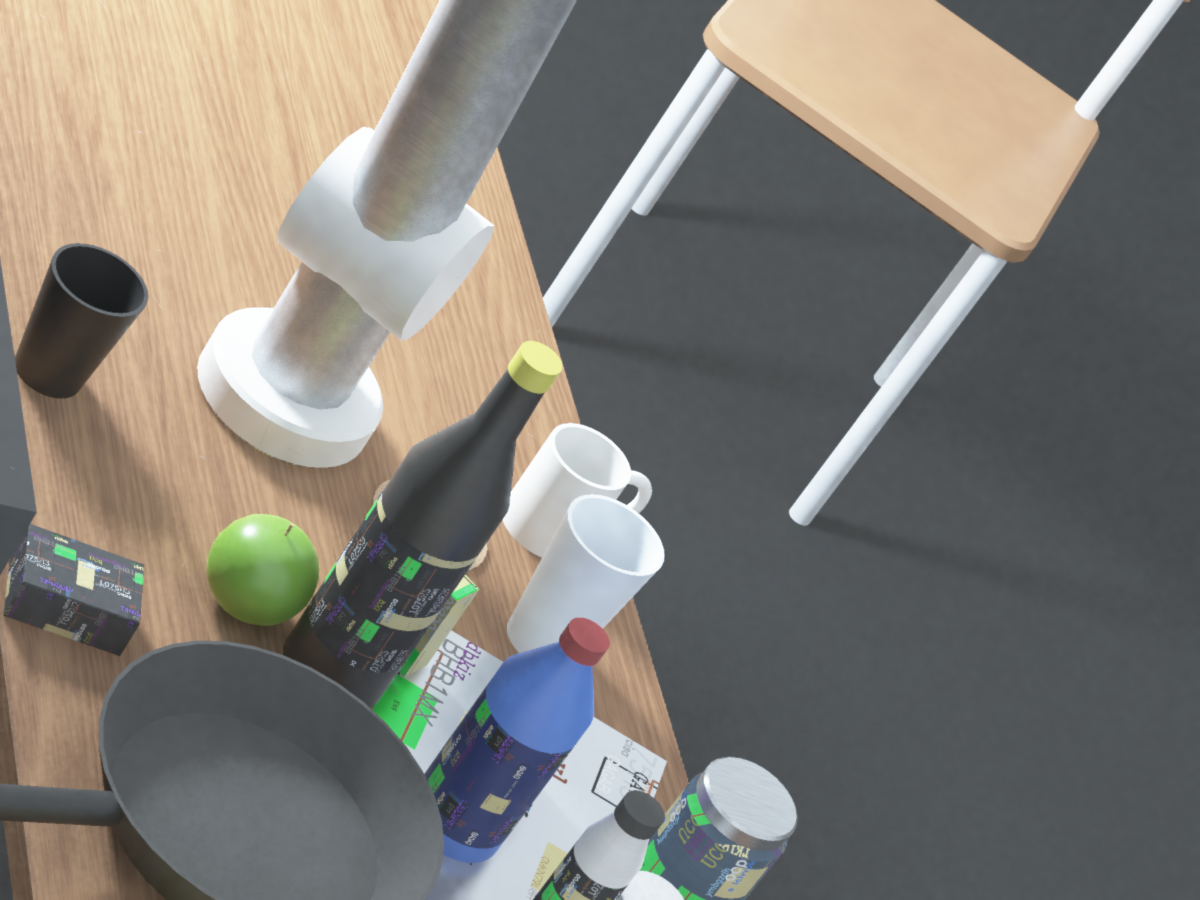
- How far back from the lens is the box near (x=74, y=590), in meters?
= 2.29
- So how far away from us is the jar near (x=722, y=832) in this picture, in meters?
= 2.35
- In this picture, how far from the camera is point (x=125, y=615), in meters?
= 2.30
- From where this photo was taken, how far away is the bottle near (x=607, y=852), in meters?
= 2.26
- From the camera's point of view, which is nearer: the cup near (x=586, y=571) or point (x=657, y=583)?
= cup near (x=586, y=571)
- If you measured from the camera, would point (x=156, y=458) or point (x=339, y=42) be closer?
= point (x=156, y=458)
